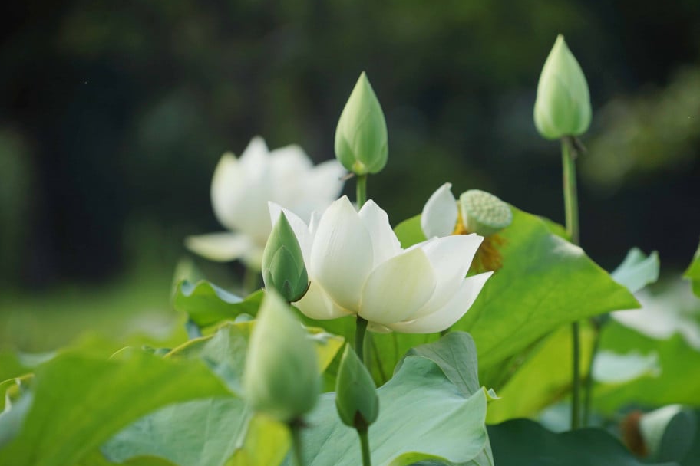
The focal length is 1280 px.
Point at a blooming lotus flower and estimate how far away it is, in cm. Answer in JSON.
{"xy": [383, 270], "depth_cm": 103.7}
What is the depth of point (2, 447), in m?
0.84
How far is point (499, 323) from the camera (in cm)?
127.7
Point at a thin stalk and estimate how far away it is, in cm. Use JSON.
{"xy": [576, 241], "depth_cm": 142.5}
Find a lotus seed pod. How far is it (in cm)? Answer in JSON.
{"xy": [483, 212], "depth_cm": 120.0}
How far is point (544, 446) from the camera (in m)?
1.25
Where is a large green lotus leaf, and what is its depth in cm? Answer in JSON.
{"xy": [199, 443], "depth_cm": 96.6}
